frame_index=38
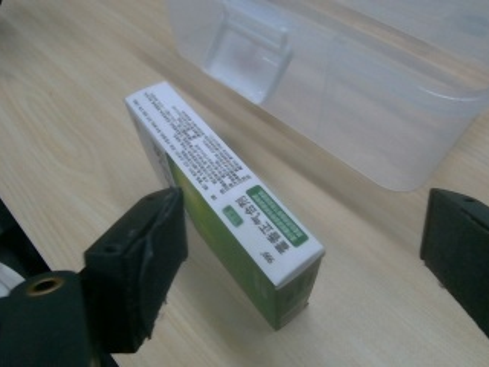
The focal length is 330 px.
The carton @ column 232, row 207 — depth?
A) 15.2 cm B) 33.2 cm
A)
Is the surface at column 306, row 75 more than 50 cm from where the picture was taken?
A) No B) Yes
A)
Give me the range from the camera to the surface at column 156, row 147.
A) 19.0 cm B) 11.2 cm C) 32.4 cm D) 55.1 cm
A)
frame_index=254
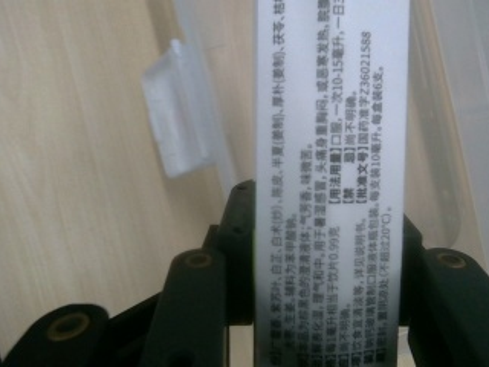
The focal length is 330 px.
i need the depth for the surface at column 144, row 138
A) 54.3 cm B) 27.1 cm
B)
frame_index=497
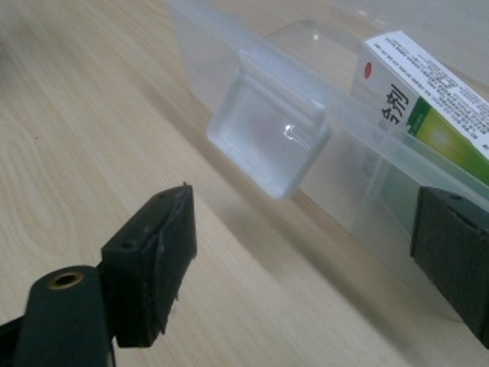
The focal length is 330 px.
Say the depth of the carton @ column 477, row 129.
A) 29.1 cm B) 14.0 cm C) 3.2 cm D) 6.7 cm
B)
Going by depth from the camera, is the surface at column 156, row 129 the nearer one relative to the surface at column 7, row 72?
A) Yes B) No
A)
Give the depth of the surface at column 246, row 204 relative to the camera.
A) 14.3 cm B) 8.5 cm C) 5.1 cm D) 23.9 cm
D)
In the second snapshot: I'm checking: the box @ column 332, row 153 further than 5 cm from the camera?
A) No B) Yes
B)
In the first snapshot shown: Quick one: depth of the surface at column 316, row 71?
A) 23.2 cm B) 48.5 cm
A)
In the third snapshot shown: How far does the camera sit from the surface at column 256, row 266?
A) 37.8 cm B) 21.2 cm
B)
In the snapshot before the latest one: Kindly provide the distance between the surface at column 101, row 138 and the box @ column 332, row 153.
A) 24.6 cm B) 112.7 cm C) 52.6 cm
A)
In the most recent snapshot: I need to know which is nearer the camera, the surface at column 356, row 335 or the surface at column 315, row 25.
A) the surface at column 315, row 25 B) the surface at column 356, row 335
B)
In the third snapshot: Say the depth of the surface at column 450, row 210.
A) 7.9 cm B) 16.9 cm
A)
